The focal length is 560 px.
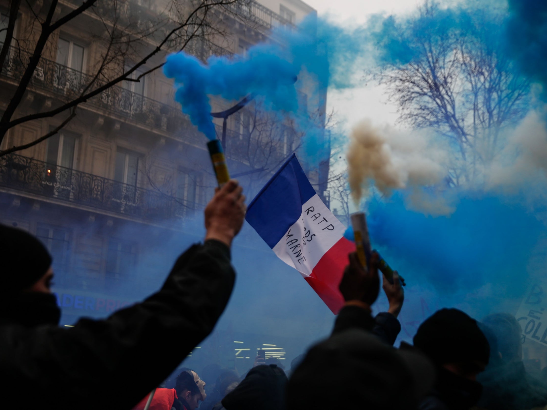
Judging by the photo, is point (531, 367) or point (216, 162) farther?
point (531, 367)

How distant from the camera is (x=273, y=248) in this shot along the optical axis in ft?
15.3

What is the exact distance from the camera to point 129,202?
13933 mm

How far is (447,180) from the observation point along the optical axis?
24.7ft

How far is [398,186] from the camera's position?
19.6 ft

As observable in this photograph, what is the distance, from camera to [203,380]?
11362 millimetres

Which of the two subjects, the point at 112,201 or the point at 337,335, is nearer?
the point at 337,335

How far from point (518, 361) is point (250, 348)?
1192 cm

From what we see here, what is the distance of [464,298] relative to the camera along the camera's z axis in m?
6.35

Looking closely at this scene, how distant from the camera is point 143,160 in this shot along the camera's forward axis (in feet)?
47.3

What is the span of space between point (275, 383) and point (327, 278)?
4.32 ft

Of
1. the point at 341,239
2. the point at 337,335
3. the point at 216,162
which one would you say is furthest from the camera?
the point at 341,239

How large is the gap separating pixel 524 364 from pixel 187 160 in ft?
35.5

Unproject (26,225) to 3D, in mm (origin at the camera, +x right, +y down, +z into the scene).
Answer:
(-5462, 462, 12482)

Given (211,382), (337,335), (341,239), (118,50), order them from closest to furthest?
(337,335) < (341,239) < (118,50) < (211,382)

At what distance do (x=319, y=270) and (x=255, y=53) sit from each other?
2.79 metres

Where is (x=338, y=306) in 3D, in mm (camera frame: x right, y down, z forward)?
(504, 782, 4306)

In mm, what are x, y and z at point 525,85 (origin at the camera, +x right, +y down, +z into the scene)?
(2578, -1223, 5668)

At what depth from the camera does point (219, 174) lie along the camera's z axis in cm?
173

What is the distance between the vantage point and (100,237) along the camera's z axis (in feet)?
44.6

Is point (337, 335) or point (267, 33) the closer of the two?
point (337, 335)

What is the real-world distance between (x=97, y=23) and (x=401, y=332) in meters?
10.2

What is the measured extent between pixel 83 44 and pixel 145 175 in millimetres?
3454
